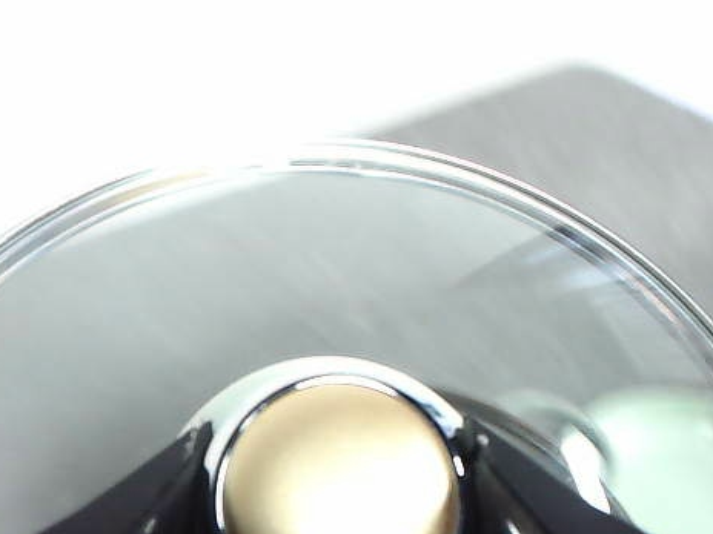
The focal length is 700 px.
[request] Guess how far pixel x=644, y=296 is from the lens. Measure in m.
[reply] 0.227 meters
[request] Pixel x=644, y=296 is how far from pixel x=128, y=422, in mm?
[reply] 433 millimeters
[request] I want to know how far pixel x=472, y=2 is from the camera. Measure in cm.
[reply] 87.2 centimeters
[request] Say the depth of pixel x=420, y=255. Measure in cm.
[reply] 70.8 centimeters
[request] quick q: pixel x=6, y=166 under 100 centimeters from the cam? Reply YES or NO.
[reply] YES
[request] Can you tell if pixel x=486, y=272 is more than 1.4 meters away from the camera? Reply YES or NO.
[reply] NO
